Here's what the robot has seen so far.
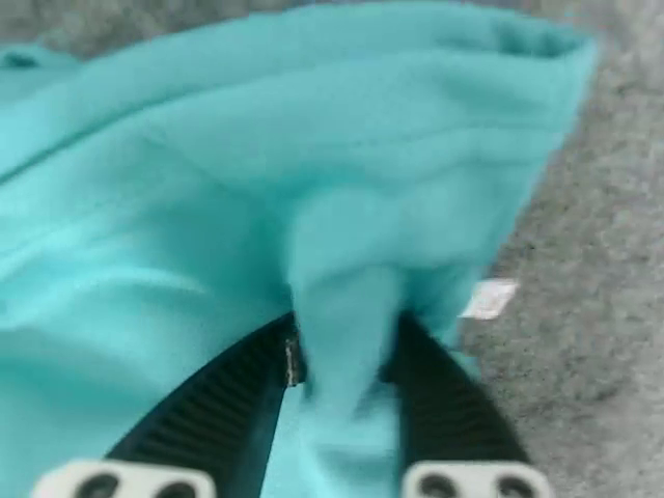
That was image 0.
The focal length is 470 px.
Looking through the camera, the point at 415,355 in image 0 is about 11.0 cm away.
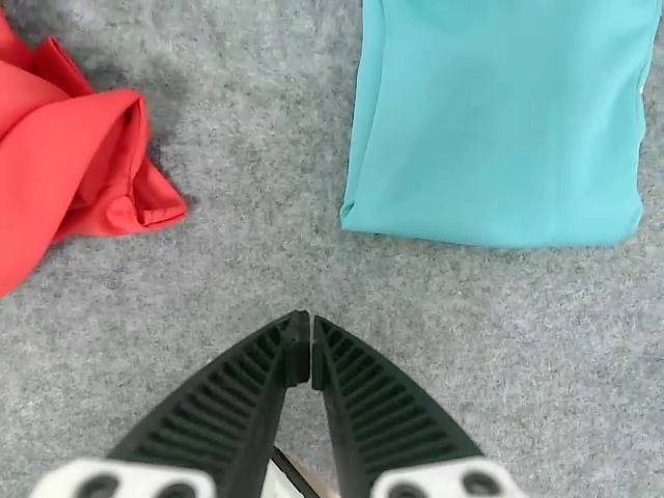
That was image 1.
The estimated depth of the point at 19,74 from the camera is 17.2 cm.
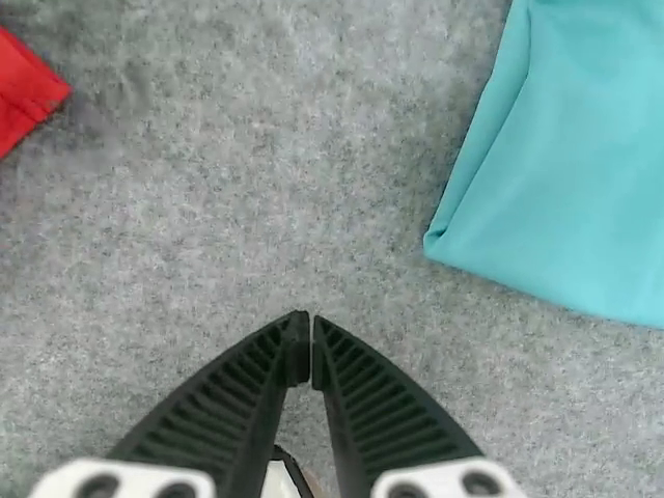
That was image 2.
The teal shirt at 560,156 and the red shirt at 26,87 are 22.1 cm apart.
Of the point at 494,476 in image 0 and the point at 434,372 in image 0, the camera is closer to the point at 494,476 in image 0.
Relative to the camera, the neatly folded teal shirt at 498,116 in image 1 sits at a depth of 22.3 cm.
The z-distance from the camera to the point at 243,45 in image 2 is 20.3 cm.
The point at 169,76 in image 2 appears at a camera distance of 20.2 cm.
